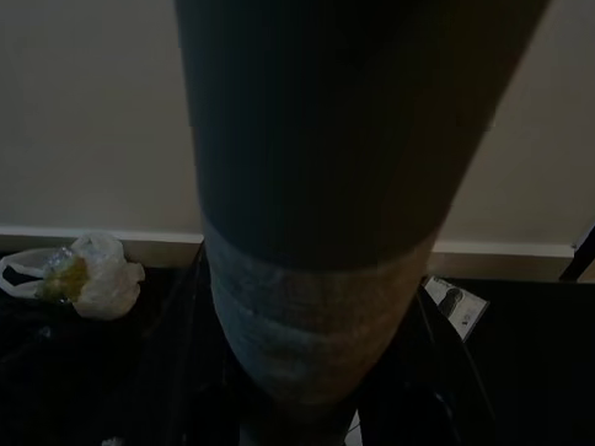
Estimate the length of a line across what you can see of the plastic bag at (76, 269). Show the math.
Physical size ≈ 20.7 cm
Endpoints: (18, 253), (140, 288)
Size in pixels = √((140 - 18)² + (288 - 253)²) = 127 px
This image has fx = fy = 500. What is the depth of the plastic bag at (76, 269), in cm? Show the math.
Depth = focal length · physical size / size in pixels = 500 · 20.7 / 127 = 81.5 cm
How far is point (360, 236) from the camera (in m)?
0.06
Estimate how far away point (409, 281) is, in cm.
6.2
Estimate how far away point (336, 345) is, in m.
0.06
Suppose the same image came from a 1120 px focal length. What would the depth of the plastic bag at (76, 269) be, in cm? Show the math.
Depth = focal length · physical size / size in pixels = 1120 · 20.7 / 127 = 182.6 cm
